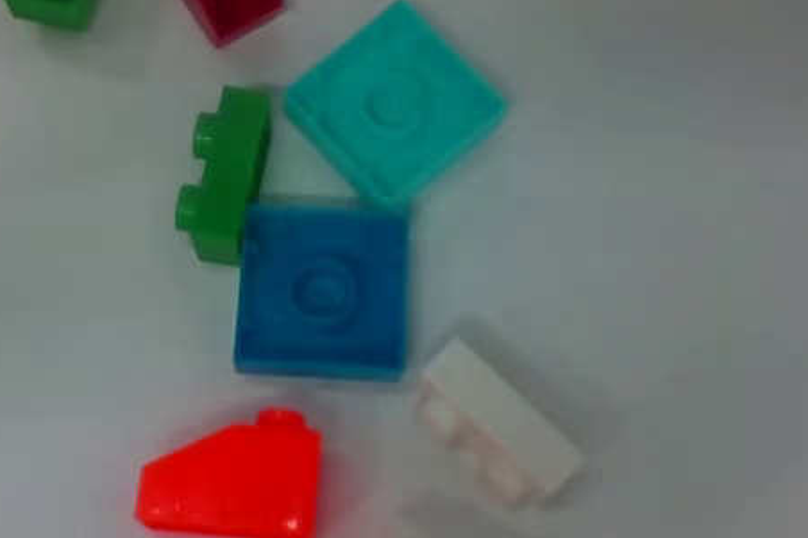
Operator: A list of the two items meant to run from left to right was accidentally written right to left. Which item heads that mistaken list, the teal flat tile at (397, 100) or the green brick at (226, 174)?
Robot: the teal flat tile
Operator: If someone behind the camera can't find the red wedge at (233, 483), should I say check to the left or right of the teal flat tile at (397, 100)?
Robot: left
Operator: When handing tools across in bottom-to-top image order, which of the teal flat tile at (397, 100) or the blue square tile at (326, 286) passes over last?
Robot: the teal flat tile
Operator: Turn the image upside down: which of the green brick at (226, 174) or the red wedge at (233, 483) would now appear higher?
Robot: the red wedge
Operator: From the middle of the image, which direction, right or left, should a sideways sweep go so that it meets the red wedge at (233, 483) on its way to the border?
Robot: left
